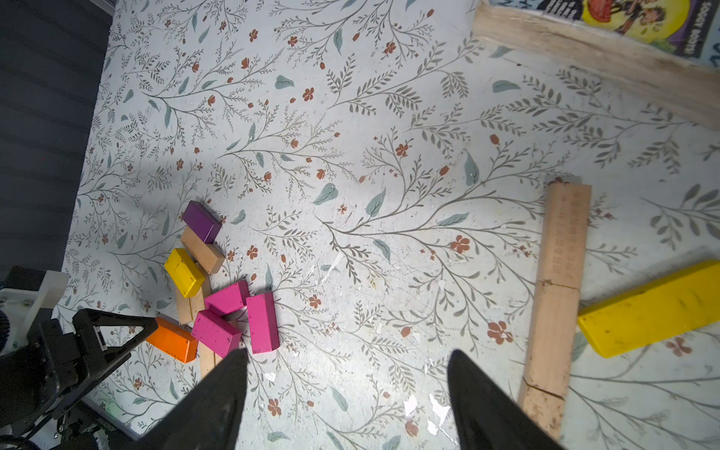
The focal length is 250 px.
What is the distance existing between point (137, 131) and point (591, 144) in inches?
24.87

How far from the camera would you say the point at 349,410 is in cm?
25.8

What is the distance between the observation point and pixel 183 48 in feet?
1.397

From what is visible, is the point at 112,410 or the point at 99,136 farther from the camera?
the point at 99,136

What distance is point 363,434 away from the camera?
0.250 m

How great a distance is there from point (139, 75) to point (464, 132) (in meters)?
0.571

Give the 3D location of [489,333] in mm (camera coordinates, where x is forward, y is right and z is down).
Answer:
(221, 123, 92)

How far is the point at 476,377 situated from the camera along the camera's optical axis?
0.077 m

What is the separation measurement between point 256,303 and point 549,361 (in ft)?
0.922

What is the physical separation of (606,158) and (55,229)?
884mm

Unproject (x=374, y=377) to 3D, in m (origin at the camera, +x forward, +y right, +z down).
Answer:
(0.253, 0.026, 0.146)

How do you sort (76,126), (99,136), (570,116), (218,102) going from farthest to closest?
(76,126), (99,136), (218,102), (570,116)

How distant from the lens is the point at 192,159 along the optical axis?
0.387 meters

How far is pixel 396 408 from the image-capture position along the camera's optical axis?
0.792 ft

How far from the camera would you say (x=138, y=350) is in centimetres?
38.6

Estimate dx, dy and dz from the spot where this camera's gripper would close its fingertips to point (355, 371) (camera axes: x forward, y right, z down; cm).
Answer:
(16.5, 0.7, 9.4)

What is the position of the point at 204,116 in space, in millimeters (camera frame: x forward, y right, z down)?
(388, -220, -150)

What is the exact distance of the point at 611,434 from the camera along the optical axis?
185 millimetres

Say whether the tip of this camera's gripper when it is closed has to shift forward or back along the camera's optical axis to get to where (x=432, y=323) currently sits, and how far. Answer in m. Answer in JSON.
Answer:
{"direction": "forward", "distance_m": 0.143}

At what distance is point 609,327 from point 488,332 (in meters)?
0.079

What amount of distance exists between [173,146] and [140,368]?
1.055 ft

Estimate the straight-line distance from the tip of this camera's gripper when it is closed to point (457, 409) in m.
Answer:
0.039

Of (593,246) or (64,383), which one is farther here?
(64,383)

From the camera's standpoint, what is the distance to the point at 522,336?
212 mm

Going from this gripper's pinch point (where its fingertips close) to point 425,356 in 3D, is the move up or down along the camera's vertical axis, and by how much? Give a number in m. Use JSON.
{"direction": "down", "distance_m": 0.069}

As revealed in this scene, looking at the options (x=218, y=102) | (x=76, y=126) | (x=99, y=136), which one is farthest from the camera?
(x=76, y=126)

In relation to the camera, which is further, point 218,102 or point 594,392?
point 218,102
